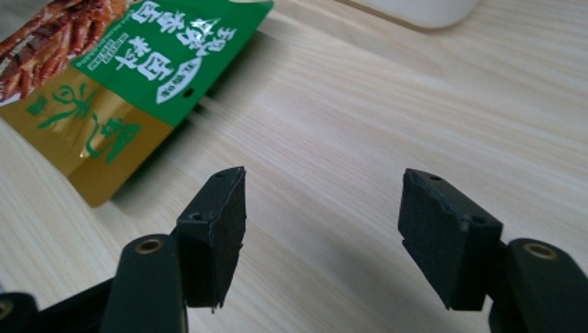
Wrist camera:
Depth estimate for pixel column 474, row 235, please. Measure in millimeters. Tell me briefly.
Maybe 67 millimeters.
Can you tell if pixel column 433, row 297 is closer to the camera than pixel column 423, row 207? Answer yes or no.
No.
Looking at this photo, what's the depth of pixel column 534, row 237? Measure in millimeters. Tell me briefly.
Pixel column 534, row 237 sits about 128 millimeters away.
how far away is pixel column 322, row 71 from the camera in this shot
Measure in millimeters. Tell me briefly.
About 191 millimeters.
How much distance lies between pixel column 146, row 97 and pixel column 534, row 237, point to point? Measure in millimeters. Tell me briefly.
Close to 224 millimeters.
I'm trying to figure out if pixel column 301, row 253 or pixel column 146, row 97 is closer to the camera. Which? Tell me briefly.
Should be pixel column 301, row 253.
Any idea how far pixel column 301, row 253 is from pixel column 322, row 71? Measure in millimeters. Tell me briefly.
It comes to 113 millimeters.
